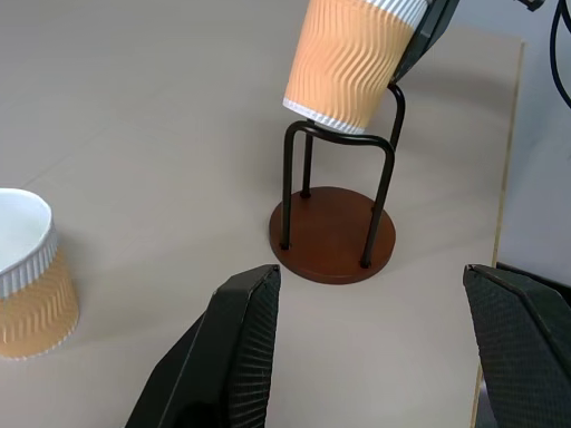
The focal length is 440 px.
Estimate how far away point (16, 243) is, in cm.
26.9
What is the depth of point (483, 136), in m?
0.484
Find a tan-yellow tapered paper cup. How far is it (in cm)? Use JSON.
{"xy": [23, 309], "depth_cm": 24.5}
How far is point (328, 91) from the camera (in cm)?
25.9
